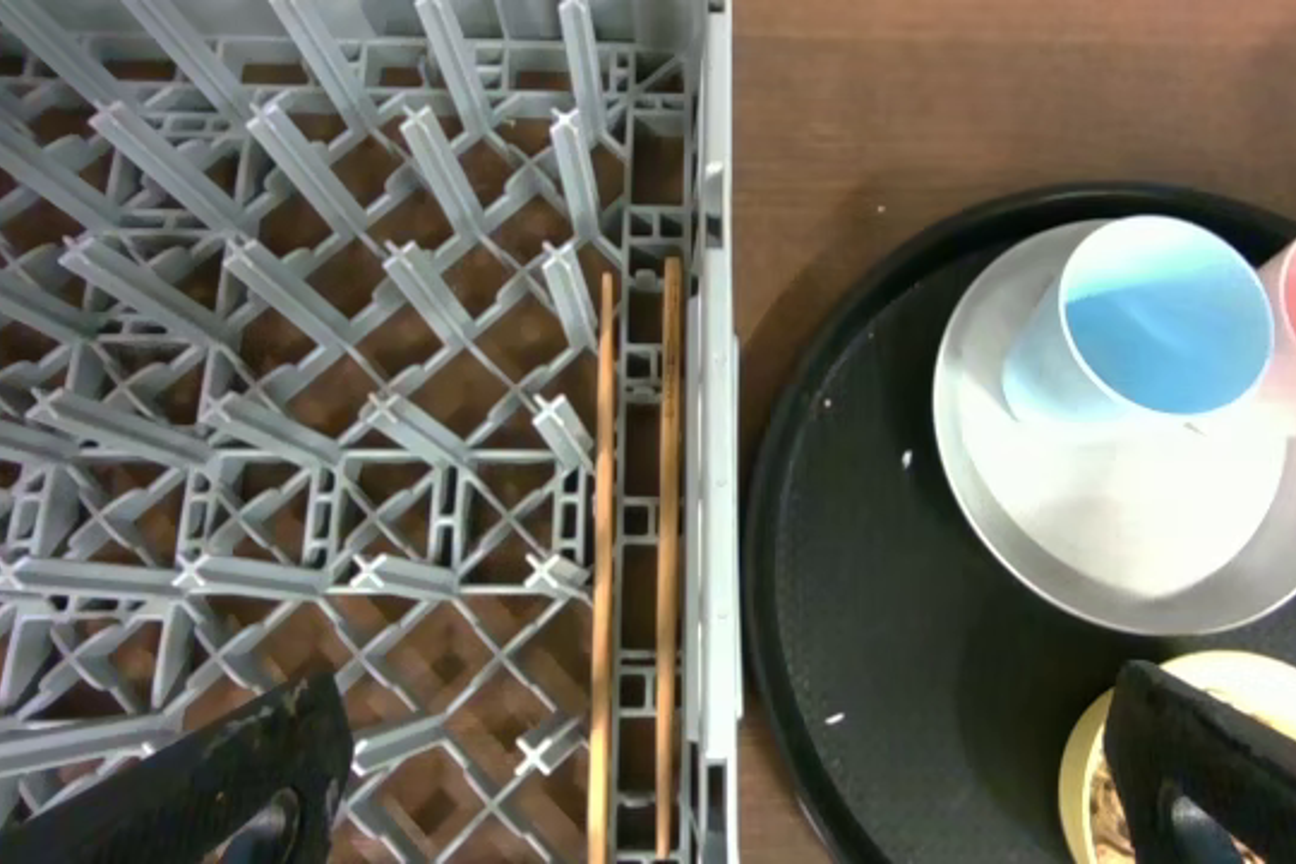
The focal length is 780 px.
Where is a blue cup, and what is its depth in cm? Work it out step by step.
Pixel: (1141, 351)
Edges: (1138, 217), (1138, 426)
Apparent size = 426 - 217 = 209 px
Real size ~ 7.7 cm
Distance from the camera = focal length * real size / apparent size = 780 * 7.7 / 209 = 28.7 cm
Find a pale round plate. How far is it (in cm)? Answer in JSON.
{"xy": [1155, 529], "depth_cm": 34.3}
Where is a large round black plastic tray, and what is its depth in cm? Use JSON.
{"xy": [932, 675], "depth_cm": 32.4}
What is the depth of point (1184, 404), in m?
0.273
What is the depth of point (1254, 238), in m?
0.369
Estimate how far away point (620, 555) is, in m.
0.317
